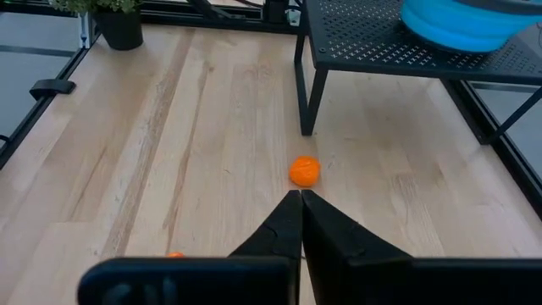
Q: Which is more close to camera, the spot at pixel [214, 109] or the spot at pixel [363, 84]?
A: spot at pixel [214, 109]
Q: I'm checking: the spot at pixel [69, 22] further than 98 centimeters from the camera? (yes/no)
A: no
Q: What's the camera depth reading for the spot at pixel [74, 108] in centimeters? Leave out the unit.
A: 42.3
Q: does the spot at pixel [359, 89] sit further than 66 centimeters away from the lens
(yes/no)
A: no
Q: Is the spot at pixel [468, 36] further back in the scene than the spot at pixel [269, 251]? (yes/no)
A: yes
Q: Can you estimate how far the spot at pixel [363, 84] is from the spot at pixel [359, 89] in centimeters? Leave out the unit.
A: 2.0
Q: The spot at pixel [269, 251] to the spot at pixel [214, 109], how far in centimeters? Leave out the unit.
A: 41.1
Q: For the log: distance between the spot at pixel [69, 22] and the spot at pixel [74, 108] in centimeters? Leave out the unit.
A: 28.2
